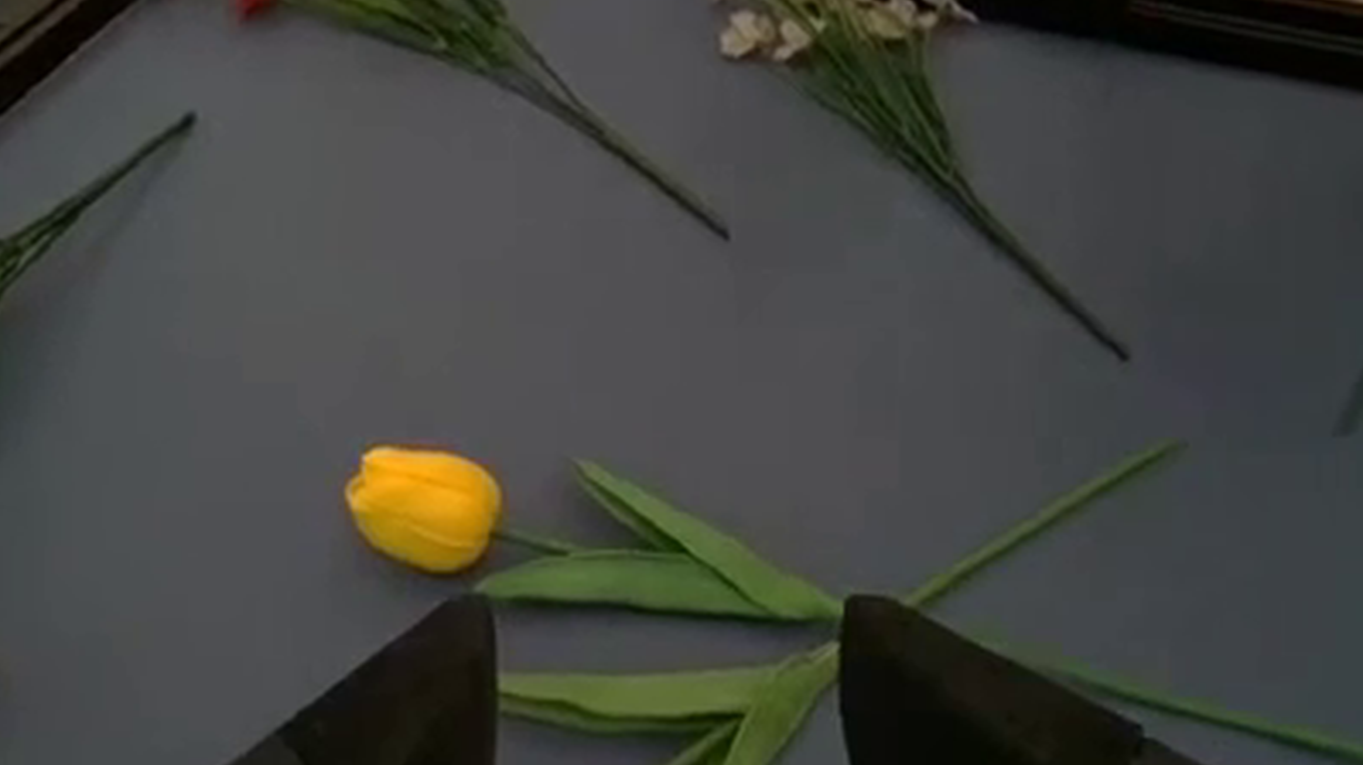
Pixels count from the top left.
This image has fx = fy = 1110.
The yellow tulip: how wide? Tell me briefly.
Something like 4.4 cm.

